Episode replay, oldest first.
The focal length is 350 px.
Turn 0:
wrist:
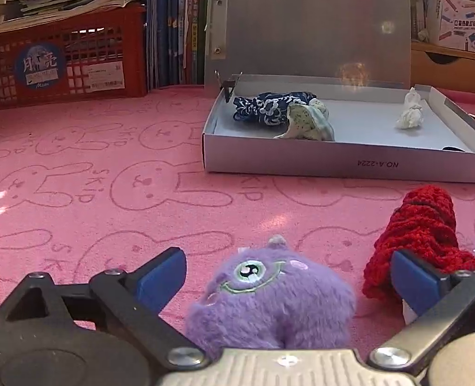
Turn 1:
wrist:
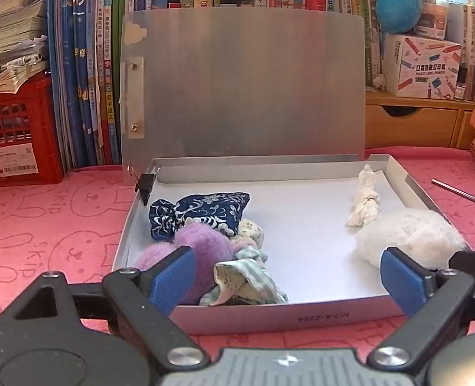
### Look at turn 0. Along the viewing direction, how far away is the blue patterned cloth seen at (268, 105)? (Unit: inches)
The scene depth at the blue patterned cloth seen at (268, 105) is 13.9 inches.

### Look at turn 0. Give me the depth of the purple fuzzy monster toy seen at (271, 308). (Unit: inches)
Seen from the camera, the purple fuzzy monster toy seen at (271, 308) lies at a depth of 5.6 inches.

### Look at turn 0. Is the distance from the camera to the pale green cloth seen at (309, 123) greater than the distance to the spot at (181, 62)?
no

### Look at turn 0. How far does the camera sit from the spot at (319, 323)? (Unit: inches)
The image puts the spot at (319, 323) at a depth of 5.5 inches.

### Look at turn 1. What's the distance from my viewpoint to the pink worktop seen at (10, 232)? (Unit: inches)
The pink worktop seen at (10, 232) appears at a camera distance of 12.8 inches.

